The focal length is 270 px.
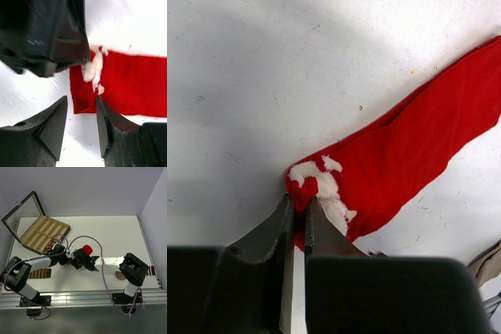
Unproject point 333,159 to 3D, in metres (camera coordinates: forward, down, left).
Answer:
(0.157, -0.004, 0.001)

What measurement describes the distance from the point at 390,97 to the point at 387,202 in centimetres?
7.4

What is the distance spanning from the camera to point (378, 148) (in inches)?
6.75

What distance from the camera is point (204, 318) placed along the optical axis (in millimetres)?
29

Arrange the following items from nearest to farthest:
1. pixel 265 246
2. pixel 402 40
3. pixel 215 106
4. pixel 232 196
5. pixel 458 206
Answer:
pixel 265 246 < pixel 215 106 < pixel 232 196 < pixel 402 40 < pixel 458 206

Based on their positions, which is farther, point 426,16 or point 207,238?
point 426,16

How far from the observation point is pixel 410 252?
27.9 centimetres

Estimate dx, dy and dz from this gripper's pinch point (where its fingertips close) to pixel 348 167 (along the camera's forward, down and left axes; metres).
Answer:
(0.016, -0.018, -0.026)

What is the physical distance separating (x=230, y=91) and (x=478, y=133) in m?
0.218

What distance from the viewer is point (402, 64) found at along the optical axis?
6.48 inches

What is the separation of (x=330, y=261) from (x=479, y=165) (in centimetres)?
29.0

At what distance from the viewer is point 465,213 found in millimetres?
317

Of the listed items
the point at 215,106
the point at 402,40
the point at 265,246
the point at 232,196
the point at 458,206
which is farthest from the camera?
the point at 458,206

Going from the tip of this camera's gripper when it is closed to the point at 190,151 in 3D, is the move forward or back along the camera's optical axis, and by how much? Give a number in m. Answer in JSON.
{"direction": "back", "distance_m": 0.035}

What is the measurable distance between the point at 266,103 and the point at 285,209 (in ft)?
0.164

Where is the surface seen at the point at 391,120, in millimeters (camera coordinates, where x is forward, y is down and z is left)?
(176, -30, -37)

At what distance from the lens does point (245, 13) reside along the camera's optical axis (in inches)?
4.12

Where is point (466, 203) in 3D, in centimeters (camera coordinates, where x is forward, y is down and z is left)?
(30.7, 4.0, -14.5)

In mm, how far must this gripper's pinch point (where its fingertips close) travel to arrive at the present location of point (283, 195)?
14

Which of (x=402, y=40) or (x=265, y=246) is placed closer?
(x=265, y=246)

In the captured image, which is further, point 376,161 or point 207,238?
point 376,161

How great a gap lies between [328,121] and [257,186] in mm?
52

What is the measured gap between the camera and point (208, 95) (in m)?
0.109

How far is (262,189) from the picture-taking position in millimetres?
144

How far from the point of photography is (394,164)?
18.4 cm

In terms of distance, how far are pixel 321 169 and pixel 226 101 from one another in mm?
63

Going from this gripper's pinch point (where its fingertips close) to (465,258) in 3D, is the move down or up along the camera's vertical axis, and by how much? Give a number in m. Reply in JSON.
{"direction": "down", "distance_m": 0.107}
